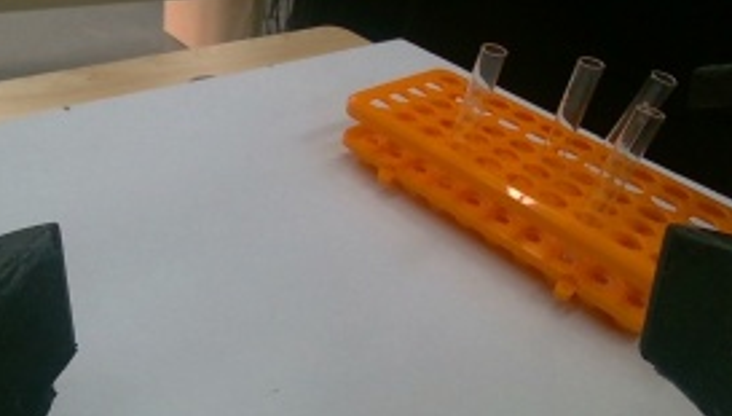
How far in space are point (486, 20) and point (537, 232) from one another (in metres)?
1.026

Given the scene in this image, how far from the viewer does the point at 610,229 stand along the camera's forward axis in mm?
345

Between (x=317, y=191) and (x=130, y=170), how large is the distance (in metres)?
0.126

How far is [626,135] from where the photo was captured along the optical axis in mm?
330

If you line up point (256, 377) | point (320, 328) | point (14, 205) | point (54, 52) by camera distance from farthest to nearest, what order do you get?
point (54, 52) > point (14, 205) > point (320, 328) > point (256, 377)

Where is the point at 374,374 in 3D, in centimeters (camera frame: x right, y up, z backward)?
(0.3, -8.1, -28.2)

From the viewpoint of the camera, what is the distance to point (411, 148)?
39.4 cm

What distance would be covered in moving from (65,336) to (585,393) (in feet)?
0.926

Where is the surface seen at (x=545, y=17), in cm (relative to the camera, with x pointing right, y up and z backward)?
(34.5, 37.0, -120.1)

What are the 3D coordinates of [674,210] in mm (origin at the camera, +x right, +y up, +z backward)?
(186, -2, -380)

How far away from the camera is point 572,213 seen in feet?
1.151

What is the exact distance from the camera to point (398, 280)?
0.343 metres

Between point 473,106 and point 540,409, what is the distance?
17.9 centimetres

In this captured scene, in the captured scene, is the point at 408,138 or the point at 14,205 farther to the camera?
the point at 408,138

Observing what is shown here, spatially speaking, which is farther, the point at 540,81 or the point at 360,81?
the point at 540,81

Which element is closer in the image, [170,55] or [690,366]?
[690,366]

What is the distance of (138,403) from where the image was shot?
0.236m

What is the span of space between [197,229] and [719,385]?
0.965ft

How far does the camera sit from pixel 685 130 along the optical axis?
3.454 ft

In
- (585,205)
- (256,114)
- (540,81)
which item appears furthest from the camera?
(540,81)

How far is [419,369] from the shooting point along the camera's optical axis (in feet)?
0.955

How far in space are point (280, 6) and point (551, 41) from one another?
97.0 centimetres

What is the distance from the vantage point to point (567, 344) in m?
0.331
